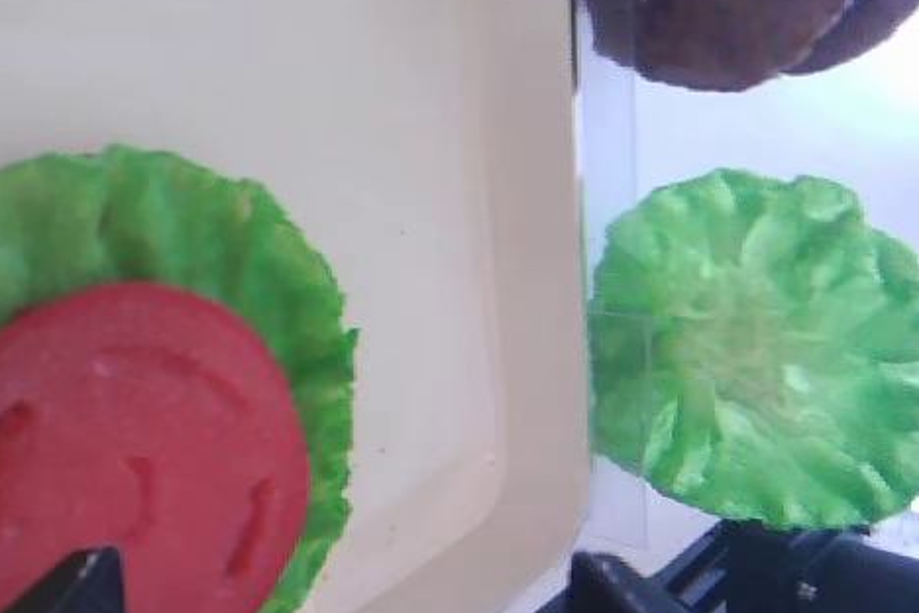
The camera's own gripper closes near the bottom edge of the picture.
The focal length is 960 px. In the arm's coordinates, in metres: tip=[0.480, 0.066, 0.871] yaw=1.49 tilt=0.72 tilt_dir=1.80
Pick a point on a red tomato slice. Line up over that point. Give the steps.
Red tomato slice: at (126, 419)
Spot straight below the gripper: (111, 482)
Gap right in the image ~ 0.003 m
Gap up in the image ~ 0.010 m
Image right, in the arm's axes = (cos(yaw), sin(yaw)) = (cos(1.49), sin(1.49)) = (0.081, 0.997)
Image up, in the arm's axes = (-sin(yaw), cos(yaw)) = (-0.997, 0.081)
Move = gap right * image right + gap up * image up = 0.003 * (0.081, 0.997) + 0.010 * (-0.997, 0.081) = (-0.010, 0.004) m
New position = tip + move = (0.480, 0.066) + (-0.010, 0.004) = (0.470, 0.070) m
Distance to move = sqrt((-0.010)**2 + 0.004**2) = 0.011 m
Lined up already (within 0.02 m)? 0.011 < 0.02, so yes
